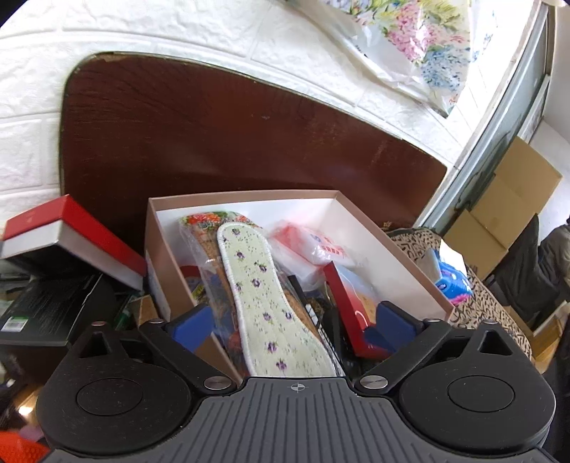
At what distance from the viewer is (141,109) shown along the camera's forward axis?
0.611ft

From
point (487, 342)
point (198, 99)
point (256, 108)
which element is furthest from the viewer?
point (256, 108)

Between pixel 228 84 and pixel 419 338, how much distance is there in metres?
0.26

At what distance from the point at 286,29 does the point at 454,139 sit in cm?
70.7

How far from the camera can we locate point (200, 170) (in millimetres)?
271

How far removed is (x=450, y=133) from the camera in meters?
0.65

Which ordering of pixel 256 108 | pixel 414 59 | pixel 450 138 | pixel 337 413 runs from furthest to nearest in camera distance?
pixel 450 138, pixel 414 59, pixel 256 108, pixel 337 413

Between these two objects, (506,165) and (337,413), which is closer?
(337,413)

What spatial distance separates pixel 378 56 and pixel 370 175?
0.23m

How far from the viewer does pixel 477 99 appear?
2.008 ft

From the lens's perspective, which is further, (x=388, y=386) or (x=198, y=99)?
(x=198, y=99)

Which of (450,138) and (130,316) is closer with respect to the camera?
(130,316)

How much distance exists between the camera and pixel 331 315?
31.0cm

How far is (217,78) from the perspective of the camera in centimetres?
20.9

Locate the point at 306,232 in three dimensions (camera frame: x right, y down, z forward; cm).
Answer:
(1.6, -1.3, 37.0)

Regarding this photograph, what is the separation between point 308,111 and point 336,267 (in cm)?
20.3

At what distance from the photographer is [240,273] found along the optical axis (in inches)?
9.58

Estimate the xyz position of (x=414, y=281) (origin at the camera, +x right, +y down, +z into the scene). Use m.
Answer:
(0.175, 0.058, 0.359)

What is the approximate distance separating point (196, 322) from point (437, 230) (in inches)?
57.38

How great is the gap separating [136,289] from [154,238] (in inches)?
2.52

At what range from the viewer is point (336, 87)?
319 mm

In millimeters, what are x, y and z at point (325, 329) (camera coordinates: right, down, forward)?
(35, 103, 299)

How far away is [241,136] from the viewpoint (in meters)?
0.27
